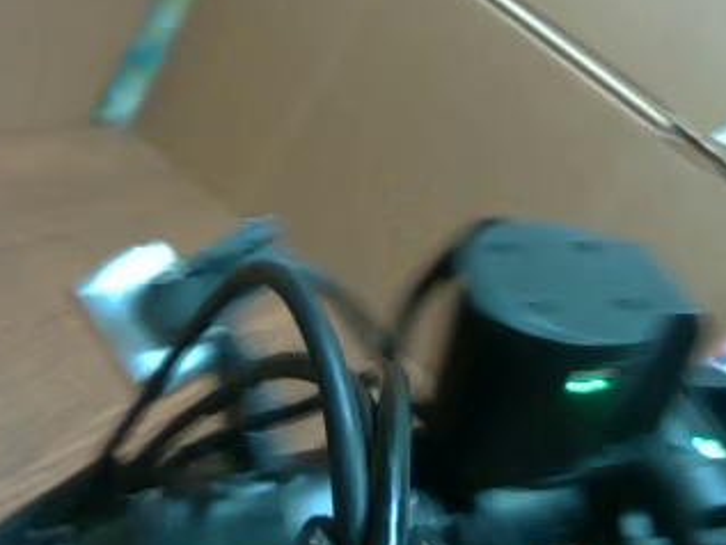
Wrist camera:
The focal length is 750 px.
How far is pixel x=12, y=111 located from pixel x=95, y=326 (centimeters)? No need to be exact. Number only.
34

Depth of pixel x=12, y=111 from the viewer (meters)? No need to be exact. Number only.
0.89

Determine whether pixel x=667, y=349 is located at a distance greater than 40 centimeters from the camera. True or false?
False.

